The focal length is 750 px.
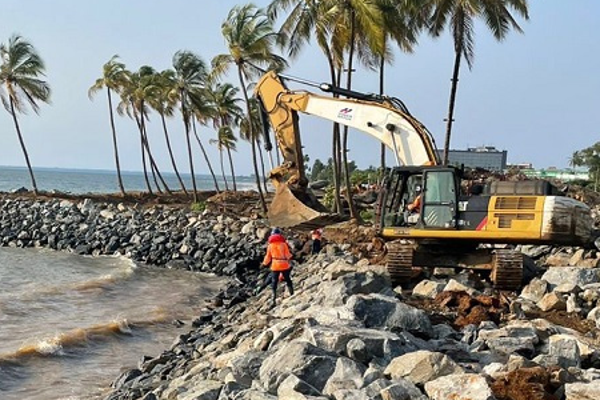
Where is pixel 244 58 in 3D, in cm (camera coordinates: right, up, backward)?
(-249, 638, -3378)

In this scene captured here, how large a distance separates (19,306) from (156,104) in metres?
30.2

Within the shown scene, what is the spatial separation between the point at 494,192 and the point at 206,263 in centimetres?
1260

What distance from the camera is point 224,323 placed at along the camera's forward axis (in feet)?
45.8

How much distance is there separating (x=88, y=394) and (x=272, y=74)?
35.9 ft

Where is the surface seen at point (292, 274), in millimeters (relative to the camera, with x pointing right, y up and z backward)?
(-184, -1838, -18805)

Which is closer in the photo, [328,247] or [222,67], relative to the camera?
[328,247]

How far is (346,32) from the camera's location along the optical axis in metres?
26.0

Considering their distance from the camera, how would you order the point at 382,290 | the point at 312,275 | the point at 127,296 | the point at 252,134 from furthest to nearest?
the point at 252,134, the point at 127,296, the point at 312,275, the point at 382,290

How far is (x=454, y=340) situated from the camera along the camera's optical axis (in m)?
8.71

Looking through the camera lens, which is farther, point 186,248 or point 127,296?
point 186,248

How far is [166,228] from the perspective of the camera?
29.4 meters

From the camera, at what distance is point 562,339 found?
7904 millimetres

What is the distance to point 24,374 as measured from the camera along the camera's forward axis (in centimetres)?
1179

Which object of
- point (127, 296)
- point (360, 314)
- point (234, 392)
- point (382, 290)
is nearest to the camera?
point (234, 392)

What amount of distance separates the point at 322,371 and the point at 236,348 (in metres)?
3.12

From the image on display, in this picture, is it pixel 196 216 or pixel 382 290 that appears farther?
pixel 196 216

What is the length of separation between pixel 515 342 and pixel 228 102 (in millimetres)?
43663

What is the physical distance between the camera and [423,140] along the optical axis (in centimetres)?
1534

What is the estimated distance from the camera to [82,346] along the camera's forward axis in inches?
535

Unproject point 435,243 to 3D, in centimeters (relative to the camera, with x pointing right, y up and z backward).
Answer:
(250, -80, -1405)

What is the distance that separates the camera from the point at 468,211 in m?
13.3

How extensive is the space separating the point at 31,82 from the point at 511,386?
4153 centimetres
